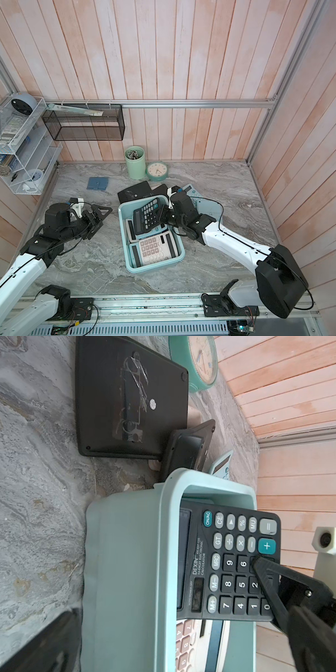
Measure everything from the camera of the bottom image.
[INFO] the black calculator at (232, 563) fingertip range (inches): 5.6
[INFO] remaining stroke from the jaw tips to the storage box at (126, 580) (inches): 3.0
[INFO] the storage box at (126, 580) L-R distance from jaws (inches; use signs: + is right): -2.0
